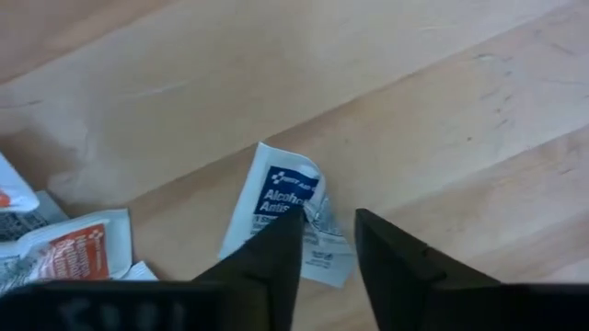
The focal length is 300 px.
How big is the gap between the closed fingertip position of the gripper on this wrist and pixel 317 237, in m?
0.007

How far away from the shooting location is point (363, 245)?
9.4 centimetres

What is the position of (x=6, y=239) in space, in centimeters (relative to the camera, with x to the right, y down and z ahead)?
(-8.4, 2.1, 8.6)

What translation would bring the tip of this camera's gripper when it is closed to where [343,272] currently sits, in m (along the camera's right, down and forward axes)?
(0.009, 0.023, 0.011)

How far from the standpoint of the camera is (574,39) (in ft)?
0.30

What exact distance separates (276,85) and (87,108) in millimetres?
52

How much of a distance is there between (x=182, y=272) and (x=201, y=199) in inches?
1.27

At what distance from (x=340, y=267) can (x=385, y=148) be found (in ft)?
0.17

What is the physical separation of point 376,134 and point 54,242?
4.10 inches

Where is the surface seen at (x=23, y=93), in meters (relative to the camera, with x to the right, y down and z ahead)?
(-0.071, -0.019, 0.076)

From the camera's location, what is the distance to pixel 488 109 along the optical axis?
9.9 centimetres

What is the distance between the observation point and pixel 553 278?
0.14 m

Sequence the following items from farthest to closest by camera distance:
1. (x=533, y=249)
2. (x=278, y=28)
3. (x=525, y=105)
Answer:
1. (x=533, y=249)
2. (x=525, y=105)
3. (x=278, y=28)

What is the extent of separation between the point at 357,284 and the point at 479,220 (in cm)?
5.6

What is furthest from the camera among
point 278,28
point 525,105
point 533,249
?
point 533,249

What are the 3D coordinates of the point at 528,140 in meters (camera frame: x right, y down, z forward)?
(0.084, -0.010, 0.107)

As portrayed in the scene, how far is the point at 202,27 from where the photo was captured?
0.08 metres

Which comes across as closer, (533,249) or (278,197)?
(278,197)

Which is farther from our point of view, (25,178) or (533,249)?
(533,249)

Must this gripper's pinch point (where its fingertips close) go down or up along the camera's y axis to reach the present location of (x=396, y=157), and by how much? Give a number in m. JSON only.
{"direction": "up", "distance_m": 0.023}

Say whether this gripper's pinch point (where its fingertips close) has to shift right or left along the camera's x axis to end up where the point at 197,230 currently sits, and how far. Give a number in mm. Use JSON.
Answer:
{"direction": "left", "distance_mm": 44}

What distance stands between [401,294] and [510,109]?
75 mm

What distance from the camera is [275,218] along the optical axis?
9.9 cm

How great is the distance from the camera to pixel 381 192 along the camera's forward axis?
0.351ft

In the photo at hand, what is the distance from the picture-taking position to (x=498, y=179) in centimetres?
11.3

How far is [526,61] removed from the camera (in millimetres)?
93
